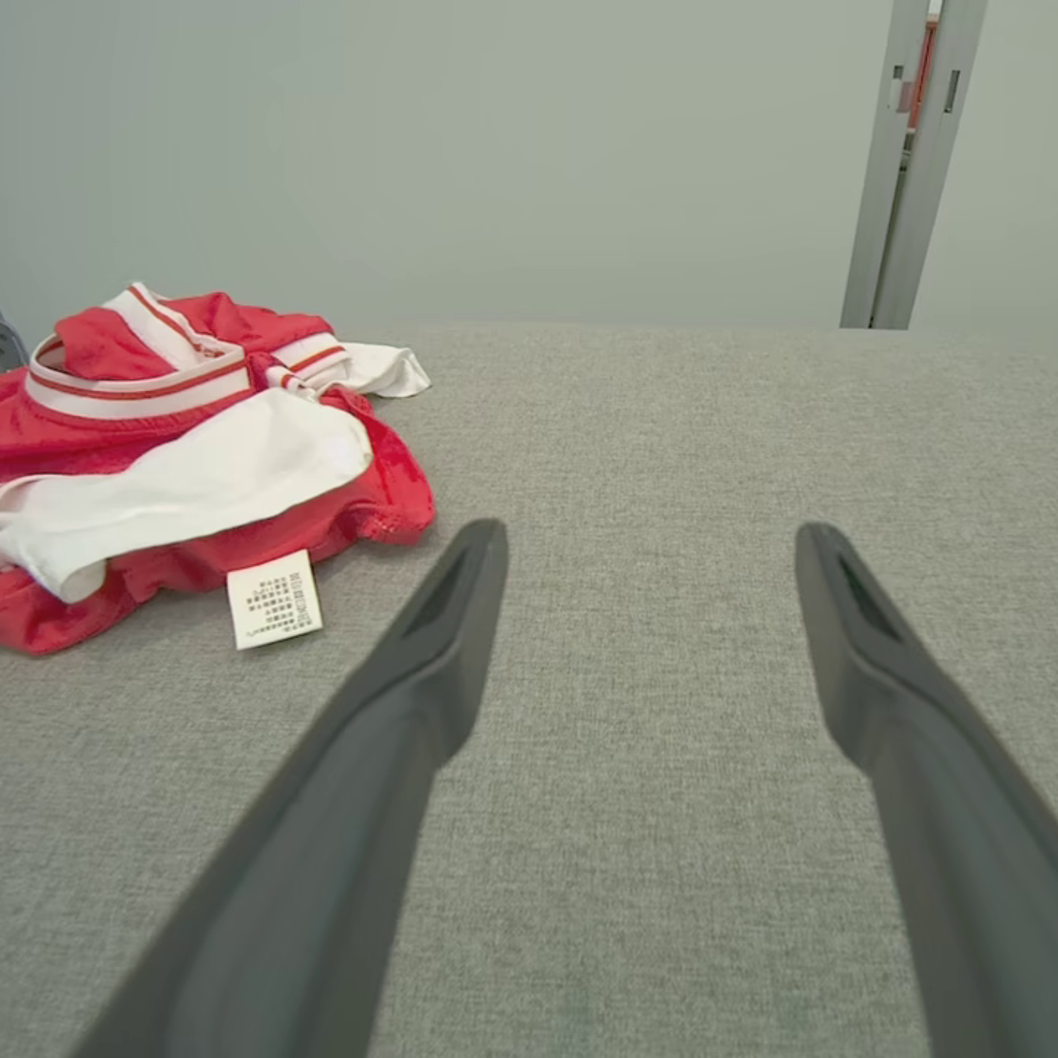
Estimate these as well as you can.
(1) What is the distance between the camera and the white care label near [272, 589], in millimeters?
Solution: 241 millimeters
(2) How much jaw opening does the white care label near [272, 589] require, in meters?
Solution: 0.027 meters
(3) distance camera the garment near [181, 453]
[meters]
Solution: 0.258 meters
